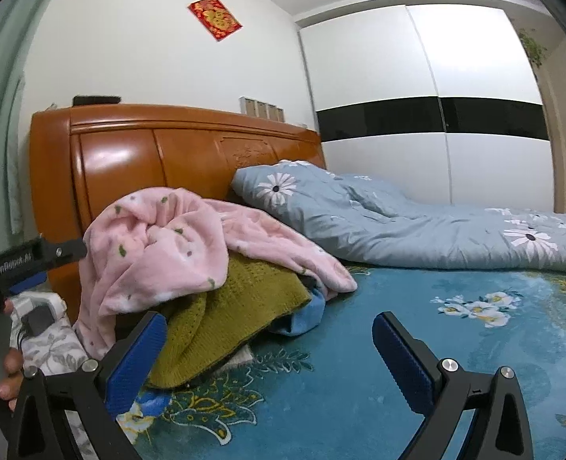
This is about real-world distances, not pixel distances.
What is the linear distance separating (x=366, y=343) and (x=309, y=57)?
2333 millimetres

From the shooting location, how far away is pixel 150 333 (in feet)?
0.289

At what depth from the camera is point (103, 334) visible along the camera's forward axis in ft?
0.827

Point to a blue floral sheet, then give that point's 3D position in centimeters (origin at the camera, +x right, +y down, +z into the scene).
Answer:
(336, 387), at (7.4, 20.7, 26.9)

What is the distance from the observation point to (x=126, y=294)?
0.263 metres

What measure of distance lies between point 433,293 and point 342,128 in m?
1.719

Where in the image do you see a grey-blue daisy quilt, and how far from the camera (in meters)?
[408, 224], 0.776 meters

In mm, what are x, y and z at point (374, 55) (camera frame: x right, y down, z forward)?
(782, -1456, 1526)

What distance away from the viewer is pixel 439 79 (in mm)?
1301

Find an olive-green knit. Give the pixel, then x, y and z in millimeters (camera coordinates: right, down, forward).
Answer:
[229, 320], at (-78, 133, 335)

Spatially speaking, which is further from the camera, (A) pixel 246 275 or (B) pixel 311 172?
(B) pixel 311 172

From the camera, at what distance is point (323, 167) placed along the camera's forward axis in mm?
1713

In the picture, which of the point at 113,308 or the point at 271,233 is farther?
the point at 271,233

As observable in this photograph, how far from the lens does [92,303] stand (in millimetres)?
260

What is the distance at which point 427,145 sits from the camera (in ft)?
4.976

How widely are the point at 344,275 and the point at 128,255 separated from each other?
42.0cm

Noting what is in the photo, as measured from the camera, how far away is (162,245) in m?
0.293

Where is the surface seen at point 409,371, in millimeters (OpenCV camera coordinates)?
(49, 52, 71)

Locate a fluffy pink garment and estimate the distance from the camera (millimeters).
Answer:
(159, 248), 287 millimeters

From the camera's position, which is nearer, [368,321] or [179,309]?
[179,309]

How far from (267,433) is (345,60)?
91.36 inches
